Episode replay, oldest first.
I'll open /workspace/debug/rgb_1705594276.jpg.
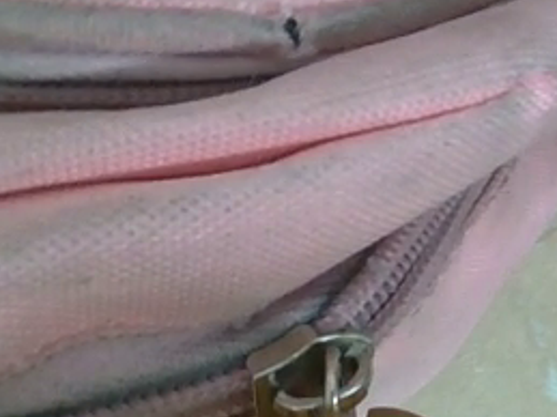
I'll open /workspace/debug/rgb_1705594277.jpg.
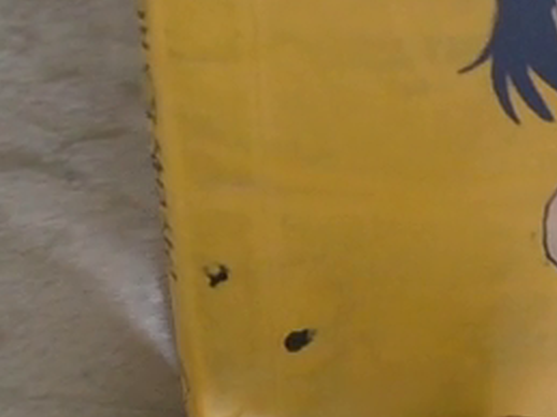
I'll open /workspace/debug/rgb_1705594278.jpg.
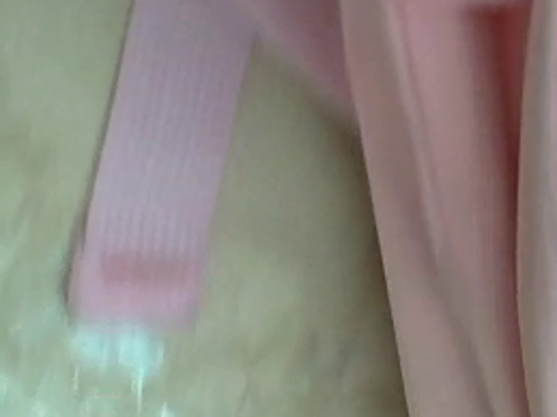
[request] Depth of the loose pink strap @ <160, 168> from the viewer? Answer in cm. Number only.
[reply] 16.3
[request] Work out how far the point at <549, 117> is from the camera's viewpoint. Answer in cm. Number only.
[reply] 12.0
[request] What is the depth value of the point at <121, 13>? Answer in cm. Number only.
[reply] 15.3
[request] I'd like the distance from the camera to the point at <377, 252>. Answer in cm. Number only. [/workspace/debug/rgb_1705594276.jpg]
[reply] 9.2
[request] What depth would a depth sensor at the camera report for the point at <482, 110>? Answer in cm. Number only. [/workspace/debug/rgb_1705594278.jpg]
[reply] 13.4
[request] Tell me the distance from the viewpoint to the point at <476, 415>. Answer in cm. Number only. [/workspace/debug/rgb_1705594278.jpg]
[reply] 15.3
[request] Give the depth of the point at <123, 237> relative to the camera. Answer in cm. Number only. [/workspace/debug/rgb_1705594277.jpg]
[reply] 8.6
